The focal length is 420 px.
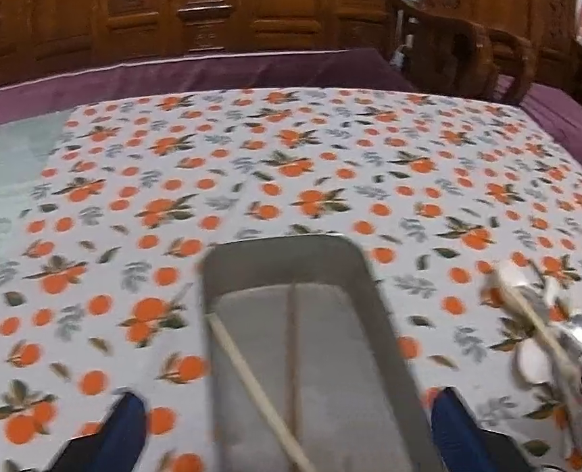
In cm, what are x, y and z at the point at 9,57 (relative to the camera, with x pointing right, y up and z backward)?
(-91.4, 62.3, -105.0)

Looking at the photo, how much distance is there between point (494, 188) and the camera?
19.56 inches

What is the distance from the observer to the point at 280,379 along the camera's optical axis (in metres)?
0.279

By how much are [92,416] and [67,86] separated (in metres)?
1.046

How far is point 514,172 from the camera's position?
21.16 inches

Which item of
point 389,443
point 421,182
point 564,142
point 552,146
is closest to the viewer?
point 389,443

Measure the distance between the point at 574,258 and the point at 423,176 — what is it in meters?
0.213

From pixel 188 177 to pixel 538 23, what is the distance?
5.003 ft

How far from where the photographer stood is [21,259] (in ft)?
1.158

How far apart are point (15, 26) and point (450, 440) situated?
1.513m

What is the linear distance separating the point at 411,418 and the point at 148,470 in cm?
17.4

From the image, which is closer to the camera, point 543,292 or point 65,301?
point 65,301

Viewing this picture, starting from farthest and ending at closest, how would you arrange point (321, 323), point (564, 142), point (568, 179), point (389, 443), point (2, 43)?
point (2, 43) → point (564, 142) → point (568, 179) → point (321, 323) → point (389, 443)

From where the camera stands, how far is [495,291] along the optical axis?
0.360 meters

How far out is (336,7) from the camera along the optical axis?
117.4 cm

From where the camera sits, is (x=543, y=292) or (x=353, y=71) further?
(x=353, y=71)

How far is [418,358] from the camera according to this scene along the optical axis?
30.1 cm

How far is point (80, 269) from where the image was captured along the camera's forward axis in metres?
0.348

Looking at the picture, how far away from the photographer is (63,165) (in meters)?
0.481

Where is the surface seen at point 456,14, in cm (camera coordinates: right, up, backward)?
(56.9, 79.1, -122.6)

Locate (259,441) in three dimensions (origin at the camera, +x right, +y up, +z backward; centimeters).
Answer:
(-2.0, -13.1, -24.4)

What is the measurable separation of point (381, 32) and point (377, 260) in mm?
1113

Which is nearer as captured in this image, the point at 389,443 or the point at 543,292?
the point at 389,443
